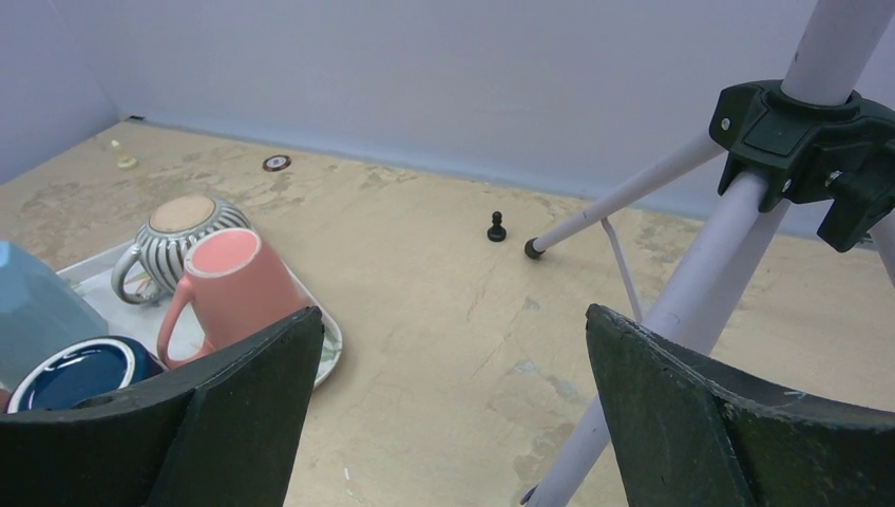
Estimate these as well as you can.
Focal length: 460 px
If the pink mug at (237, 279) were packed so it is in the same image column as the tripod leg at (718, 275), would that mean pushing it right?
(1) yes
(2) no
(1)
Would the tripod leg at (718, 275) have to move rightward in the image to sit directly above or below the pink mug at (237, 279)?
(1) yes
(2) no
(2)
